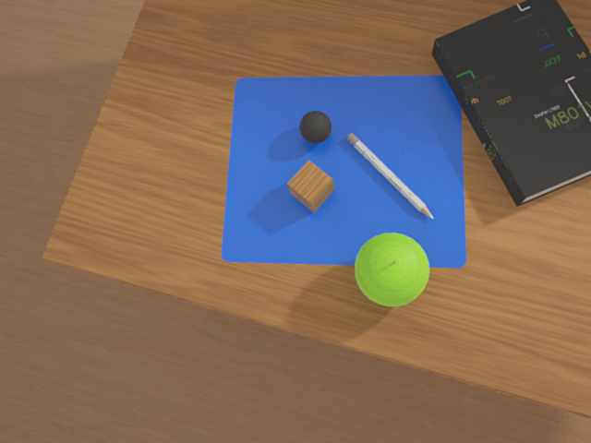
Find the real distance, not the image one, between the book at column 524, row 94 and the pencil at column 388, row 174.
A. 45.9 cm
B. 11.5 cm
C. 18.3 cm
D. 29.0 cm
Answer:
C
Find the real distance, not the image one, between the point at column 184, row 17 and the ball at column 315, row 126.
A. 53.6 cm
B. 215.6 cm
C. 107.5 cm
D. 26.7 cm
Answer:
D
Find the real distance, not the image one, between the point at column 317, row 206 and the point at column 244, row 387.
A. 114.1 cm
B. 187.2 cm
C. 69.5 cm
D. 307.3 cm
Answer:
C
Find the real distance, not the image one, between the block at column 311, row 185 and the point at column 497, row 133.
A. 10.7 cm
B. 22.2 cm
C. 46.0 cm
Answer:
B
Find the real distance, not the image one, between the point at column 161, row 434 and the point at column 365, row 269.
A. 84.3 cm
B. 180.9 cm
Answer:
A
Work out how far the point at column 317, row 206 is from the camera's viewpoint.
A. 172.5 cm
B. 65.9 cm
C. 106.6 cm
Answer:
B
How far does the book at column 524, row 94 lie from the point of view of this shot?
A. 64.5 cm
B. 93.8 cm
C. 44.3 cm
Answer:
A
Who's closer to the camera, the pencil at column 388, row 174 or the point at column 244, row 387?
A. the pencil at column 388, row 174
B. the point at column 244, row 387
Answer:
A
